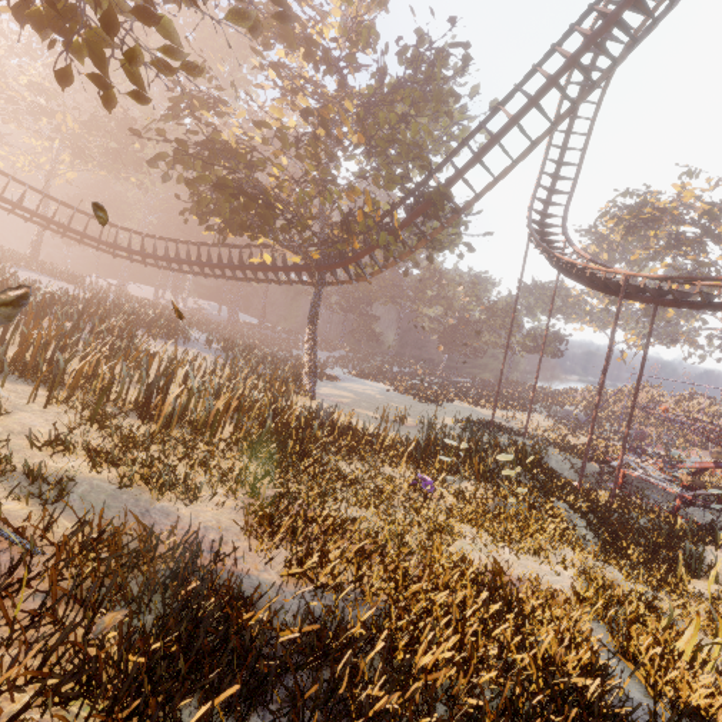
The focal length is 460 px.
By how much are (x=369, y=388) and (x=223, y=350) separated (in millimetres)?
12357

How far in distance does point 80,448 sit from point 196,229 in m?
59.5

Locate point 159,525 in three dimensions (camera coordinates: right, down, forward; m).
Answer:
(-2.62, 2.14, 5.92)

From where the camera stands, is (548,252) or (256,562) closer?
(256,562)

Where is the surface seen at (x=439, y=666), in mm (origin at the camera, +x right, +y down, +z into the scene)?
(846, 3287, 4841)

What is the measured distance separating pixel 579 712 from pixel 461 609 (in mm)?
2025

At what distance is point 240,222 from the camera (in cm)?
1956

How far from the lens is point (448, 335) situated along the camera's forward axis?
65.1 metres

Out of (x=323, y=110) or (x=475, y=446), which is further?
(x=475, y=446)

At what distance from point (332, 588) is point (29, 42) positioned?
51.5 m

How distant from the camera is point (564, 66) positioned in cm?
1657

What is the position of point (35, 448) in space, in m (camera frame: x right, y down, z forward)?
(-4.97, 1.34, 6.98)

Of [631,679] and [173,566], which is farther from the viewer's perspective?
[631,679]

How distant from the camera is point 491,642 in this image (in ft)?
17.5

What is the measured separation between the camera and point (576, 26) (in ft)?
55.2

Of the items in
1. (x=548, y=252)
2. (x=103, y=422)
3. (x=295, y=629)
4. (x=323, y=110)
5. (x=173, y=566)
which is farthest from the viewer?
(x=548, y=252)

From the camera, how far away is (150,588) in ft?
13.8

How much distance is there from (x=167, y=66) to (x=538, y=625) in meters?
10.8

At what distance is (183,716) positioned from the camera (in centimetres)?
324

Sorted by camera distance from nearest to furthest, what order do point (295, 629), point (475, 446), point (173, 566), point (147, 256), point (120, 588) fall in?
point (120, 588) < point (295, 629) < point (173, 566) < point (475, 446) < point (147, 256)

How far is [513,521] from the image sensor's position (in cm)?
1180

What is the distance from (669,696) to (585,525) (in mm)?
9447

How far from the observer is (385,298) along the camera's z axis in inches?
2985
